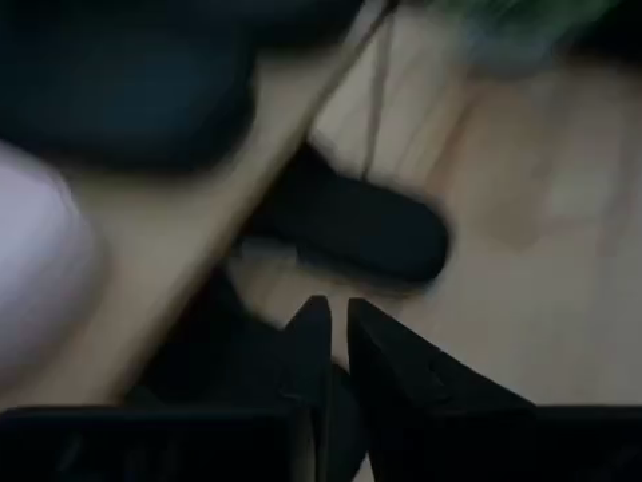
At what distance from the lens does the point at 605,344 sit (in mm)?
276

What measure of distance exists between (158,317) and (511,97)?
37.4 cm

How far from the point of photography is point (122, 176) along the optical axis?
0.528 feet

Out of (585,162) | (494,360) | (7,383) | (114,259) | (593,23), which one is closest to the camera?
(7,383)

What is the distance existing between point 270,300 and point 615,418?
0.874 ft

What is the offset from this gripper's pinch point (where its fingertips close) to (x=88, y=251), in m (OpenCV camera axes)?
(-0.081, -0.017, 0.028)

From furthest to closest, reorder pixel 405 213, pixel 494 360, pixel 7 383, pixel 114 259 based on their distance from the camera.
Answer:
1. pixel 405 213
2. pixel 494 360
3. pixel 114 259
4. pixel 7 383

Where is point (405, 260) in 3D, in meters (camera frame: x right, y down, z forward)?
(0.056, 0.013, 0.290)

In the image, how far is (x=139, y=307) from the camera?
14.1 cm

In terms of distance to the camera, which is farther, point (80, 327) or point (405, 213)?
point (405, 213)

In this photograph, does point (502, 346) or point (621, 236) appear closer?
point (502, 346)

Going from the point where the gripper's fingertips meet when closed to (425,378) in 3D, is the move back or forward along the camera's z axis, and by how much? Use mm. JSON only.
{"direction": "back", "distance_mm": 44}

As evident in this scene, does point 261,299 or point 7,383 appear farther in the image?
point 261,299

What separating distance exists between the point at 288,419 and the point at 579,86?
46.4cm

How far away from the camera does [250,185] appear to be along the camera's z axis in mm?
170

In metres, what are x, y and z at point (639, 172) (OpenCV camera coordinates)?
(0.248, -0.054, 0.348)

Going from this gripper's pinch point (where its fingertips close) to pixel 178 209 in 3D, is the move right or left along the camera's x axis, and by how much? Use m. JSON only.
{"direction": "left", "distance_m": 0.058}

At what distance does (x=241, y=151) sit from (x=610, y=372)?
0.830 ft

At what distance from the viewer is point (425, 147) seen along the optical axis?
36.6cm

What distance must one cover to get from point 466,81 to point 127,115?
34.4cm

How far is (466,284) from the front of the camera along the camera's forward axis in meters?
0.299

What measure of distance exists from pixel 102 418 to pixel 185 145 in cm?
13.4

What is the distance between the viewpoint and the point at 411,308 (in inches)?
11.44

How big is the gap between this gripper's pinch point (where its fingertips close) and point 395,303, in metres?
0.189

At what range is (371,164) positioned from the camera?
358 millimetres

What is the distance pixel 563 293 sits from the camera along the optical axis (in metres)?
0.294

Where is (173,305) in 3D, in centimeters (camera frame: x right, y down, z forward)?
(-5.1, 2.2, 14.6)
